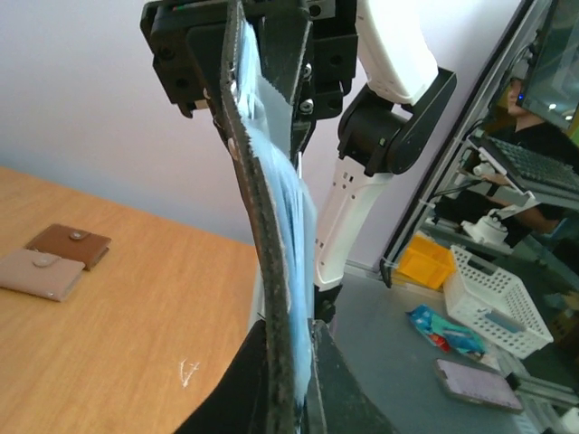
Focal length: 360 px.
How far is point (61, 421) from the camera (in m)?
0.389
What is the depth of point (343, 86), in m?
0.202
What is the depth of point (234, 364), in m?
0.068
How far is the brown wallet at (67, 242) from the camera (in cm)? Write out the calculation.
True size: about 11.3 cm
Endpoints: (39, 232), (103, 256)
Size in pixels = sqrt((103 - 39)^2 + (256 - 232)^2) = 68 px
Depth = focal length * true size / size in pixels = 360 * 11.3 / 68 = 59.8 cm
